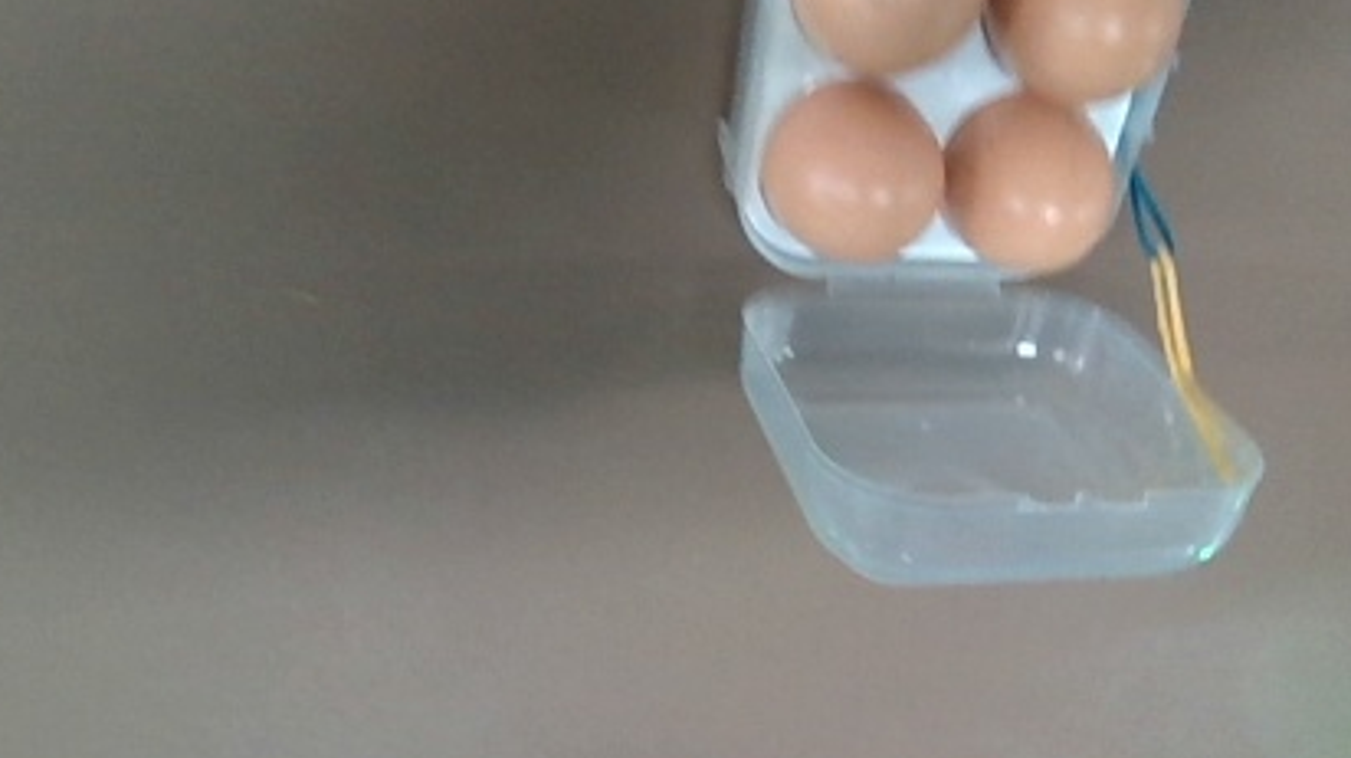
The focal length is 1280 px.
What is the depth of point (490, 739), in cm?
46.1
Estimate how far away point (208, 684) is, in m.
0.42
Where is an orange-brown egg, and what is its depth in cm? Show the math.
Position in the image: (850, 172)
Opposite edges: (790, 108), (917, 235)
Span in the image = sqrt((917 - 790)^2 + (235 - 108)^2) = 180 px
True span: about 4.2 cm
Depth = focal length * true span / span in the image = 1280 * 4.2 / 180 = 29.9 cm
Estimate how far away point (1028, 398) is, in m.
0.33
